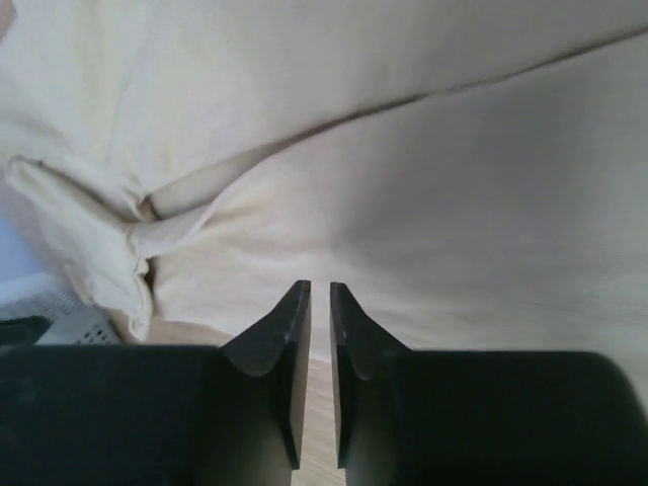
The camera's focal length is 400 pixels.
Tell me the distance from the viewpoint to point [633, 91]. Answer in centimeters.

8.4 cm.

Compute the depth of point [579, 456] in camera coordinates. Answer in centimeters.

3.0 cm.

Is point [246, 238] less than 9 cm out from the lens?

No.

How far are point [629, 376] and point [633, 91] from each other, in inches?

3.3 in.

